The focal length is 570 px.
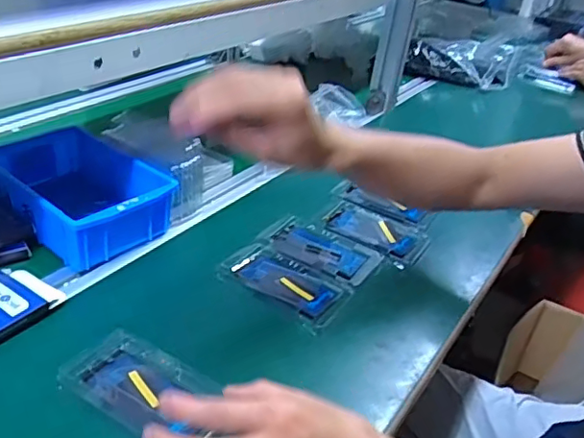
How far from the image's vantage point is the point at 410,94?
1.262 meters

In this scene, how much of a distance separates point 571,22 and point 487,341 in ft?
3.658

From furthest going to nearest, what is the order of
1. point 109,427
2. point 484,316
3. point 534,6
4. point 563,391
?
point 534,6 → point 484,316 → point 563,391 → point 109,427

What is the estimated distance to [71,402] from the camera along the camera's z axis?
1.357 ft

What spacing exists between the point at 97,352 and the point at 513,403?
571mm

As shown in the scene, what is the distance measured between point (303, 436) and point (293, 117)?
0.220 metres

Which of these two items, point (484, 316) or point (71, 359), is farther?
point (484, 316)

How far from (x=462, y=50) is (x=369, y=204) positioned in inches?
26.48

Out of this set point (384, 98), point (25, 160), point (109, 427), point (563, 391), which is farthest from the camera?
point (563, 391)

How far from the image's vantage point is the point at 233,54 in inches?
47.00

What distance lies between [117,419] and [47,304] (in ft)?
0.453

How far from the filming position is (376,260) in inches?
24.90

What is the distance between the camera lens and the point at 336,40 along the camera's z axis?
125.8 centimetres

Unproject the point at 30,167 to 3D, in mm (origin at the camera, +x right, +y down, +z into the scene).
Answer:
(-307, -61, 642)

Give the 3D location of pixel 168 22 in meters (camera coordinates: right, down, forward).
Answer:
(-0.121, -0.193, 0.552)

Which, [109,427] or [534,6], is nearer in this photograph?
[109,427]

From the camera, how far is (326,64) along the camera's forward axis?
1.268 meters

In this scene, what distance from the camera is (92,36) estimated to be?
1.572ft

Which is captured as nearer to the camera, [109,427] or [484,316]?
[109,427]

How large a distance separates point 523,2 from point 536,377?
50.23 inches

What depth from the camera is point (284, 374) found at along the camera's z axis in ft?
1.662

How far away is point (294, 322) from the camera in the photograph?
53.9 centimetres

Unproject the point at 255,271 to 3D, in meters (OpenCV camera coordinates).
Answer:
(-0.038, 0.054, 0.582)
